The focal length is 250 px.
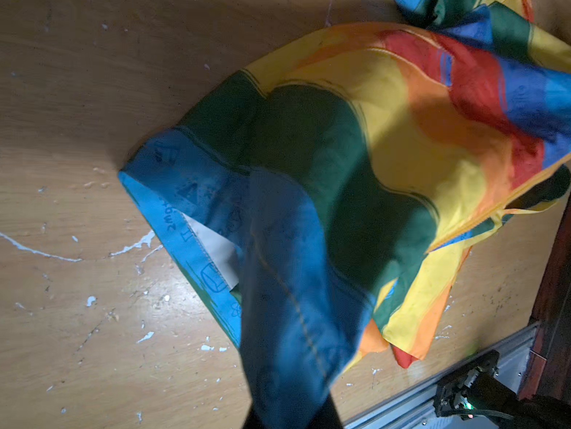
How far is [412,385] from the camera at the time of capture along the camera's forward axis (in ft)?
1.27

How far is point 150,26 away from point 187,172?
0.08 meters

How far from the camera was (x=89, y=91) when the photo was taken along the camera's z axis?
14.6cm

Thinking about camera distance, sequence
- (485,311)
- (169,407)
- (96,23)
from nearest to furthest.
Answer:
(96,23) < (169,407) < (485,311)

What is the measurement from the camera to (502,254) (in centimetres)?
43.3

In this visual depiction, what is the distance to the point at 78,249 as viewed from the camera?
159 mm

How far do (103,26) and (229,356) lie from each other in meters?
0.24

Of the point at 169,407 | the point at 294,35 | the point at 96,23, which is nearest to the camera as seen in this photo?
the point at 96,23

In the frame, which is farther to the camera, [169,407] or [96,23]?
[169,407]

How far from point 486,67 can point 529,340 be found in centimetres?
73.0

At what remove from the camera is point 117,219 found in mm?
164

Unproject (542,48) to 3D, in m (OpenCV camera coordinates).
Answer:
(0.271, -0.164, 0.256)

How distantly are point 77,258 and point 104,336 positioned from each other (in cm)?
5.7

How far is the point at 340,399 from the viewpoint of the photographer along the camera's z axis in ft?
1.02

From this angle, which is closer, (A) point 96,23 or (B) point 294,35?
(A) point 96,23

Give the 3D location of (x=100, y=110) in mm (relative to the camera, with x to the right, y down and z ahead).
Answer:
(-109, -57, 149)

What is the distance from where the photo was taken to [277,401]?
6.3 cm

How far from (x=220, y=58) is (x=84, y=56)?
76 mm

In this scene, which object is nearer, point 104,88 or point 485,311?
point 104,88

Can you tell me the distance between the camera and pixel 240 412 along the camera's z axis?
244 mm

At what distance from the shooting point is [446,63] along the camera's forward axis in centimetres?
18.5

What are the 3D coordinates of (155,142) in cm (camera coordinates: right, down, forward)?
(-8.4, -4.3, 16.2)

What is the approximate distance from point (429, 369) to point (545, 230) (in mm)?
384
